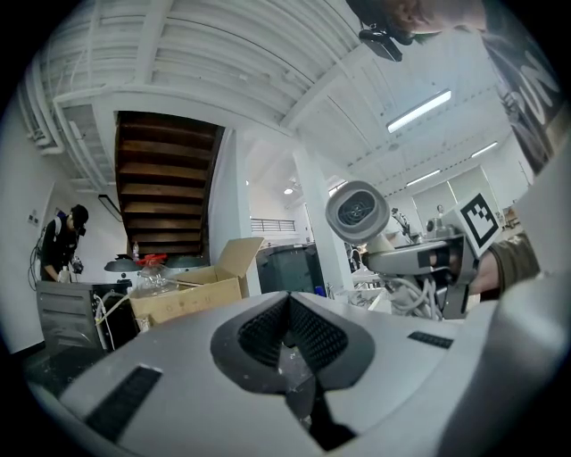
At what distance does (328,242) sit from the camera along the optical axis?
4.616ft

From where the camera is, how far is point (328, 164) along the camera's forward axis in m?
2.33

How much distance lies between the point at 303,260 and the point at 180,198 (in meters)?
1.91

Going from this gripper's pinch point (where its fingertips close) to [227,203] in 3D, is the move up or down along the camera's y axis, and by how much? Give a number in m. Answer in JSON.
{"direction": "up", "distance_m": 0.300}

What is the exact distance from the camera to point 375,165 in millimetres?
2839

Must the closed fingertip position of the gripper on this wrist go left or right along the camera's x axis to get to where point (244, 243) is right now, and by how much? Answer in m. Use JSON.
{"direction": "left", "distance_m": 0.311}

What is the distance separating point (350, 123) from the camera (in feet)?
5.53

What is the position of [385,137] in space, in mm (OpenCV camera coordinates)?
(1837, -1676, 1904)

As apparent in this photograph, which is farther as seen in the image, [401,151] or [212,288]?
[401,151]

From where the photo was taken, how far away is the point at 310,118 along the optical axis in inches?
61.73

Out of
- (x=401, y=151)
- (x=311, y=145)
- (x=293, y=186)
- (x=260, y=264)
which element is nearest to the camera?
(x=260, y=264)

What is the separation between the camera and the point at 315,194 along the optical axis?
1541mm

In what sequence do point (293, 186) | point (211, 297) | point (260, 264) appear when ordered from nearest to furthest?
1. point (211, 297)
2. point (260, 264)
3. point (293, 186)

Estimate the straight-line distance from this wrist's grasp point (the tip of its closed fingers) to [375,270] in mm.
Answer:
128

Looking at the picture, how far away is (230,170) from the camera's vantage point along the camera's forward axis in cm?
131.3

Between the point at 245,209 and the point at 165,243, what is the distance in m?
1.94

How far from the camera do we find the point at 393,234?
144.1cm

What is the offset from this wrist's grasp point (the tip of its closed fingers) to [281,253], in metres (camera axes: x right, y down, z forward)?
(-0.062, 0.184, 1.120)

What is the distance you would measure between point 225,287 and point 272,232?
368.8cm

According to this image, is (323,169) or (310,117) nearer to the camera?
(310,117)

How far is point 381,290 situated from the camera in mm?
891

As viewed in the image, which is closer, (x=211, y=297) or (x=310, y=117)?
(x=211, y=297)

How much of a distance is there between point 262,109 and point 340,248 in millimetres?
1882

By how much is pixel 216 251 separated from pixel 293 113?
212.6 cm

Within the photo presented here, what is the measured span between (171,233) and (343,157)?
351.2 centimetres

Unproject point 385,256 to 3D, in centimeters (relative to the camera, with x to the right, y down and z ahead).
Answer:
(13.0, 3.9, 15.3)

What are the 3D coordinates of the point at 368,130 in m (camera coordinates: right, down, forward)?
(1.400, -1.683, 1.835)
